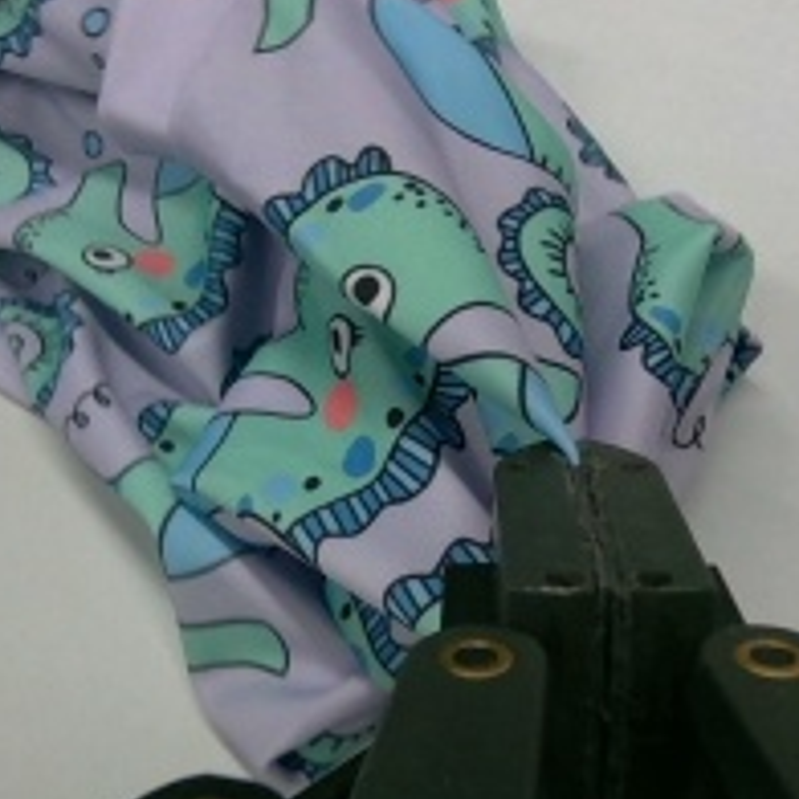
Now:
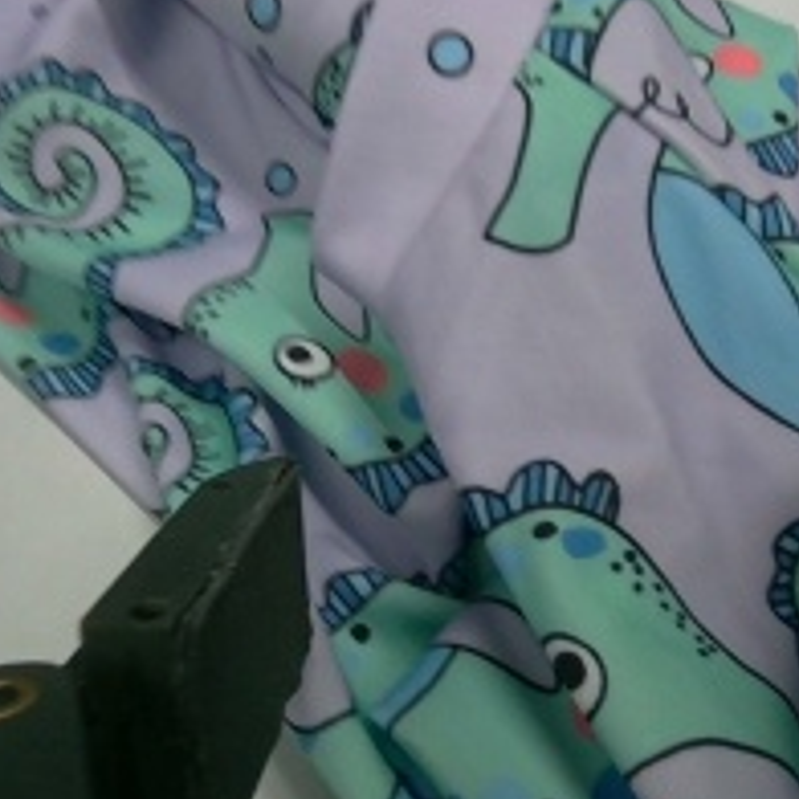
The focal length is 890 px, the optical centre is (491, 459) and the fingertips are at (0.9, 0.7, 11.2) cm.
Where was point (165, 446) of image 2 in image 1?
[21, 347]
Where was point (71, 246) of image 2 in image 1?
out of view
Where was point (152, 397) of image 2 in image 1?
[12, 319]
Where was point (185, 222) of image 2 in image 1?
[25, 187]
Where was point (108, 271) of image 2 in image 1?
out of view
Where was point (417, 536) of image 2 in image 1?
[199, 365]
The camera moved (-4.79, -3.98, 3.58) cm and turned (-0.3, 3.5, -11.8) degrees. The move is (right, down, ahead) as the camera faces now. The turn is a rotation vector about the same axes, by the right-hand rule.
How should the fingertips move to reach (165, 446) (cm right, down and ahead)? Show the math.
Match in image 1: (21, 347)
Lens distortion: small
Without the rotation = (21, 347) rotated by (0.3, -3.5, 11.8) degrees = (-16, 236)
Parallax in y = 236 - 446 = -210 px
Pixels from centre = 236 - 459 = -223 px
Depth = (focal length * move down - pixels from centre * move ahead) / parallax = (890 * (-3.98) - (-223) * 3.58) / (-210) = (-3542.2 - (-798.34)) / (-210) = -2743.86 / (-210) = 13.1 cm
Right of the camera = (x - centre x) * depth / focal length = (165 - 491) * 13.1 / 890 = -4.8 cm
Down from the camera = (y - centre y) * depth / focal length = (446 - 459) * 13.1 / 890 = -0.2 cm
From the fingertips = (right, down, depth) - fingertips = (-4.8, -0.2, 13.1) - (0.9, 0.7, 11.2) = (-5.7, -0.9, 1.9) cm
Is that point where the fingertips would close? no
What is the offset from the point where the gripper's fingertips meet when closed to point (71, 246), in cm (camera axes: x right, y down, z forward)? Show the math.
Match in image 1: out of view, so can't triangulate
Estimated depth: about 14.7 cm
Right of the camera = (x - centre x) * depth / focal length = (71 - 491) * 14.7 / 890 = -6.9 cm
Down from the camera = (y - centre y) * depth / focal length = (246 - 459) * 14.7 / 890 = -3.5 cm
From the fingertips = (right, down, depth) - fingertips = (-6.9, -3.5, 14.7) - (0.9, 0.7, 11.2) = (-7.8, -4.2, 3.5) cm
Is that point where the fingertips would close? no
